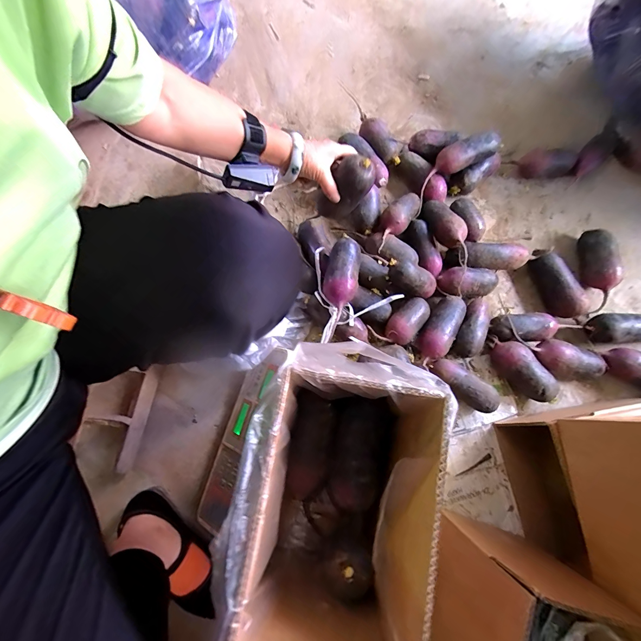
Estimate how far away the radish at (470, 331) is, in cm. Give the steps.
Edges: (484, 298), (462, 358)
Real size ≈ 12.4 cm
Apparent size = √((484 − 462)² + (358 − 298)²) = 64 px
Focal length ≈ 310 px
Distance = focal length × real size / apparent size = 310 × 12.4 / 64 = 60.1 cm
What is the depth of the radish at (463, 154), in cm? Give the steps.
Edges: (434, 168), (499, 137)
Real size ≈ 15.4 cm
Apparent size = √((499 − 434)² + (168 − 137)²) = 72 px
Distance = focal length × real size / apparent size = 310 × 15.4 / 72 = 66.3 cm
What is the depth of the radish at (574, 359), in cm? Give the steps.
Edges: (534, 348), (603, 374)
Real size ≈ 14.5 cm
Apparent size = √((603 − 534)² + (374 − 348)²) = 74 px
Distance = focal length × real size / apparent size = 310 × 14.5 / 74 = 60.7 cm
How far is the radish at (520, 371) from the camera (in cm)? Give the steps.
Edges: (494, 342), (553, 400)
Real size ≈ 15.6 cm
Apparent size = √((553 − 494)² + (400 − 342)²) = 83 px
Distance = focal length × real size / apparent size = 310 × 15.6 / 83 = 58.3 cm
